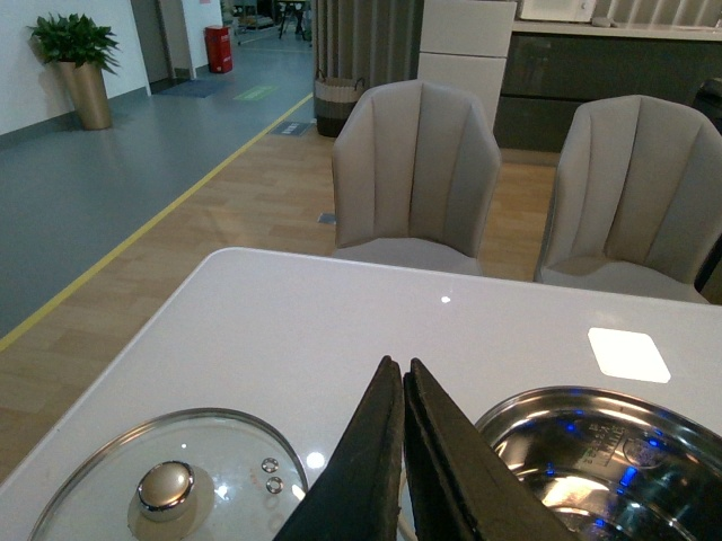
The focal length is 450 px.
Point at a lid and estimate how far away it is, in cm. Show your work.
Pixel: (207, 472)
Opposite edges: (72, 474), (304, 474)
Size in pixels = 304 - 72 = 232 px
True size ≈ 22.8 cm
Depth = focal length · true size / size in pixels = 450 · 22.8 / 232 = 44.2 cm
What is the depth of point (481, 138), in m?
1.227
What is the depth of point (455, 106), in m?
1.271
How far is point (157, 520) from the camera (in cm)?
35.3
